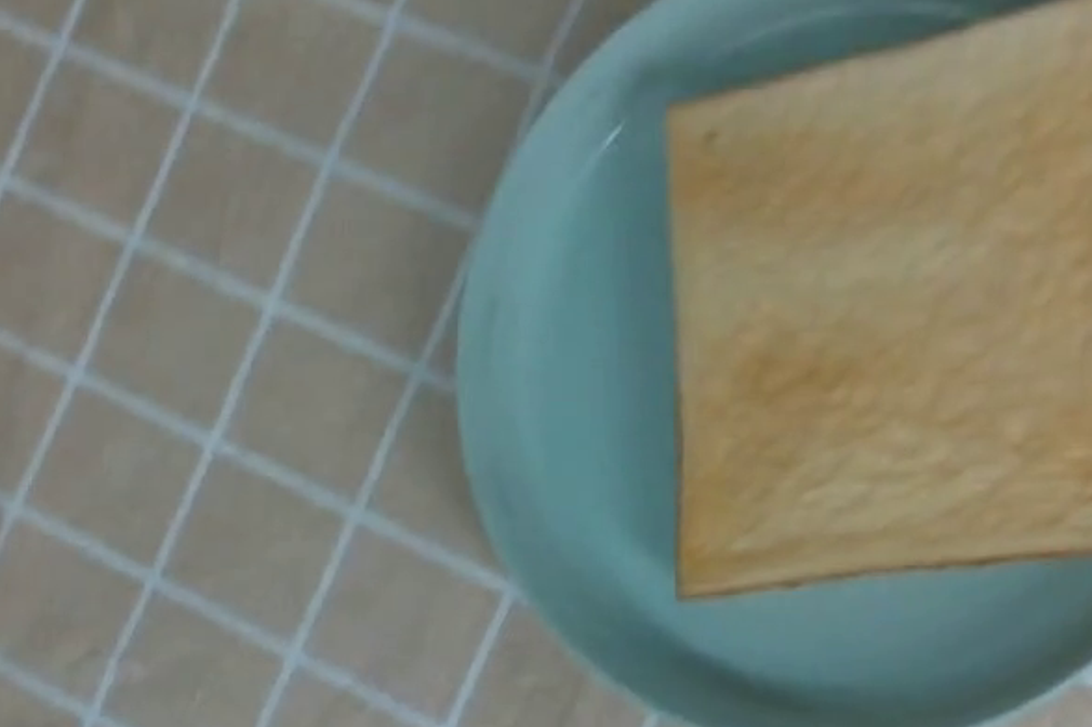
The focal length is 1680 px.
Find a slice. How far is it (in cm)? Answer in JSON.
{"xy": [932, 406], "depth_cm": 35.4}
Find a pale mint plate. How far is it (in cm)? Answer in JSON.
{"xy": [875, 662], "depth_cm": 38.8}
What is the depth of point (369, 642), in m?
0.43
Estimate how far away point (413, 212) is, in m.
0.44
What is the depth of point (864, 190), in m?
0.36
